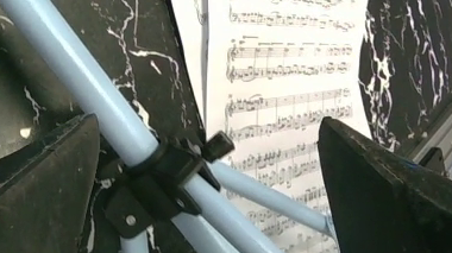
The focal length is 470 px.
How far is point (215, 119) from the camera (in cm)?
33.0
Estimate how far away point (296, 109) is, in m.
0.395
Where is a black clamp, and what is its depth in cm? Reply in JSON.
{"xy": [146, 193], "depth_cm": 21.3}
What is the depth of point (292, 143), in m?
0.392
